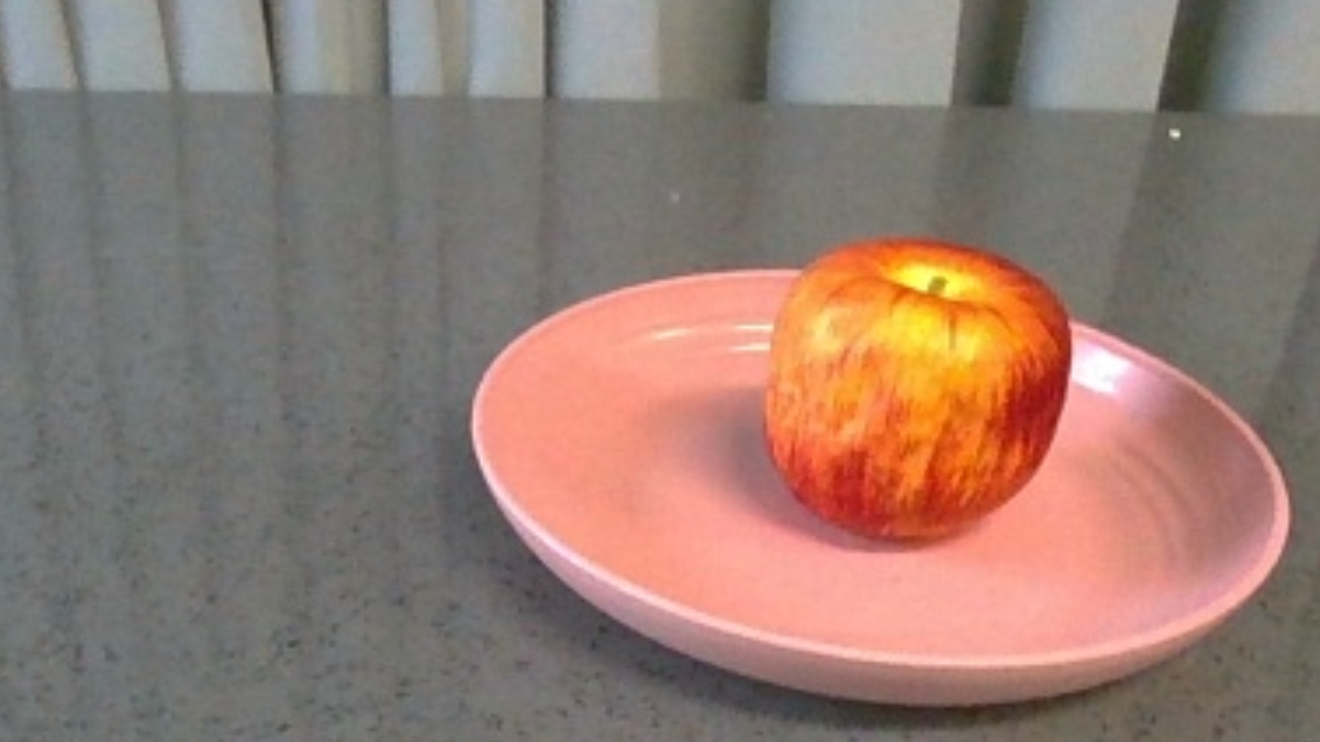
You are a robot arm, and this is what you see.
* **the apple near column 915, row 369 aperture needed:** 6.7 centimetres
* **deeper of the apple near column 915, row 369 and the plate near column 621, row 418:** The plate
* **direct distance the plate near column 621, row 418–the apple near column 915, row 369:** 10.3 centimetres
